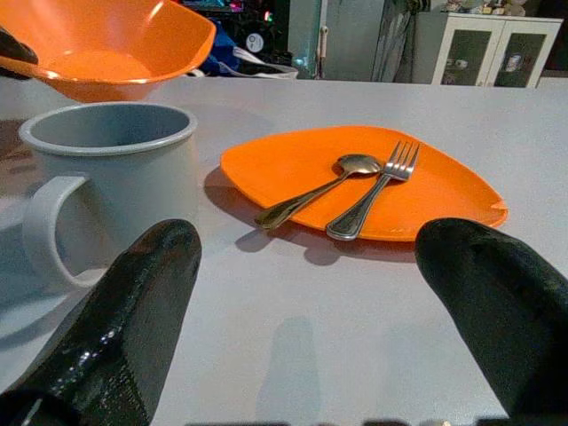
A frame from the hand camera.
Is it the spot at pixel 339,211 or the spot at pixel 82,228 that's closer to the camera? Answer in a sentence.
Of the spot at pixel 82,228 and the spot at pixel 339,211, the one nearer the lens is the spot at pixel 82,228.
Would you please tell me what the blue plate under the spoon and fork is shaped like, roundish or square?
The plate is orange, and roundish.
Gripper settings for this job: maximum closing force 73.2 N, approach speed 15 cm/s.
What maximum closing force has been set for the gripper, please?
73.2 N
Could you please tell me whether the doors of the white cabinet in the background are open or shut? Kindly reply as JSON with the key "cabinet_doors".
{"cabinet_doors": "shut"}
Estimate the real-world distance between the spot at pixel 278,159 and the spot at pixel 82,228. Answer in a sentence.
The distance of the spot at pixel 278,159 from the spot at pixel 82,228 is about 7.8 inches.
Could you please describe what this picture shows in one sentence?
Two dark gripper fingers reach over a pale table holding a grey mug, an orange bowl, and an orange plate with a metal spoon and fork resting on it, with a white cabinet in the background.
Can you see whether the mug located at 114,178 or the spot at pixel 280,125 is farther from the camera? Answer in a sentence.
From the camera's viewpoint, the farther of the mug located at 114,178 and the spot at pixel 280,125 is the spot at pixel 280,125.
